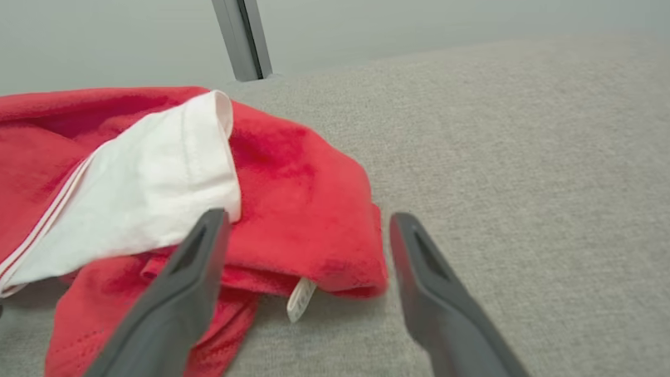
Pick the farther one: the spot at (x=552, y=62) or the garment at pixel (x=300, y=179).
the spot at (x=552, y=62)

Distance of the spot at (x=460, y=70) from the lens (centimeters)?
34.1cm

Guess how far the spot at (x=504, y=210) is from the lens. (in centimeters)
20.7cm

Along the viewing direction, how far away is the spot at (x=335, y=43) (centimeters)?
65.9cm

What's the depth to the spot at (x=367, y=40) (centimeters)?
65.6cm

